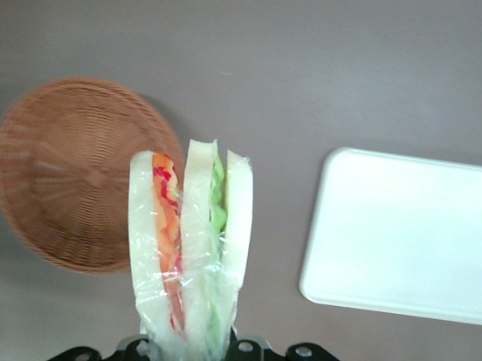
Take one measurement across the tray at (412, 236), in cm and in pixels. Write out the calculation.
Physical size ≈ 26.9 cm
Edges: (397, 313), (418, 158)
Size in pixels = √((418 - 397)² + (313 - 158)²) = 156 px
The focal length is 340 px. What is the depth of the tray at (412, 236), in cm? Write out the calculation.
Distance from the camera = focal length × physical size / size in pixels = 340 × 26.9 / 156 = 58.6 cm
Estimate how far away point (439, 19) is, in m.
0.478
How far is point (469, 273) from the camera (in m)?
0.570
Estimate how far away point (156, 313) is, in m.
0.124
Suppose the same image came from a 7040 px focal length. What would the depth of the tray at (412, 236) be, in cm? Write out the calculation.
Distance from the camera = focal length × physical size / size in pixels = 7040 × 26.9 / 156 = 1213.9 cm
